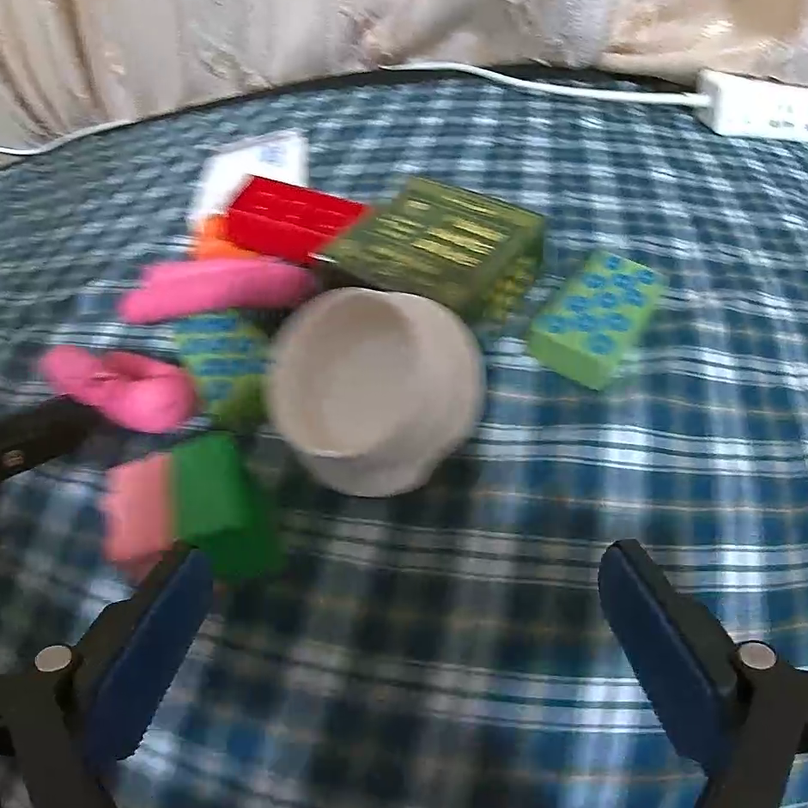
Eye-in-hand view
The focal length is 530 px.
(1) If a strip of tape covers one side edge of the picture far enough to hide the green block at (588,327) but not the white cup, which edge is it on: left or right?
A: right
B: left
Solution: A
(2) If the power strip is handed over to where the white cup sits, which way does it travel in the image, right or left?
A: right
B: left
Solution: B
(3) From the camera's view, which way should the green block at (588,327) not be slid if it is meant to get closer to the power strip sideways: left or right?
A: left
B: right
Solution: A
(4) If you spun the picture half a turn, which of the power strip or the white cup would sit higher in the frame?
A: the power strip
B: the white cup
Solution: B
